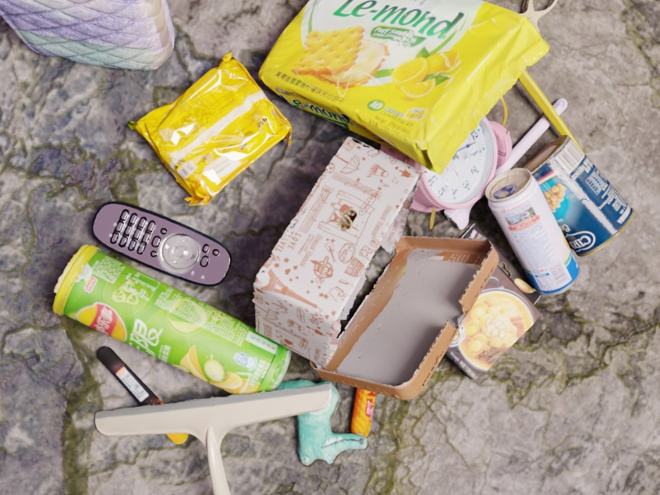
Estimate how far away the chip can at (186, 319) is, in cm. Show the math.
Opposite edges: (62, 272), (280, 382)
Actual size parallel to the image plane ≈ 23.4 cm
Size in pixels = √((280 - 62)² + (382 - 272)²) = 244 px
Focal length ≈ 720 px
Distance from the camera = focal length × actual size / size in pixels = 720 × 23.4 / 244 = 69.0 cm
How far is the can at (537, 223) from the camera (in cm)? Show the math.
Opposite edges: (502, 173), (564, 290)
Actual size parallel to the image plane ≈ 13.6 cm
Size in pixels = √((564 - 502)² + (290 - 173)²) = 132 px
Distance from the camera = focal length × actual size / size in pixels = 720 × 13.6 / 132 = 74.2 cm
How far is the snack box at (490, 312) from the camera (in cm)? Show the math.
Opposite edges: (462, 235), (541, 315)
Actual size parallel to the image plane ≈ 11.9 cm
Size in pixels = √((541 - 462)² + (315 - 235)²) = 112 px
Distance from the camera = focal length × actual size / size in pixels = 720 × 11.9 / 112 = 76.5 cm
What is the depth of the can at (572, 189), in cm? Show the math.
Opposite edges: (538, 151), (612, 239)
Actual size parallel to the image plane ≈ 12.1 cm
Size in pixels = √((612 - 538)² + (239 - 151)²) = 115 px
Distance from the camera = focal length × actual size / size in pixels = 720 × 12.1 / 115 = 75.8 cm
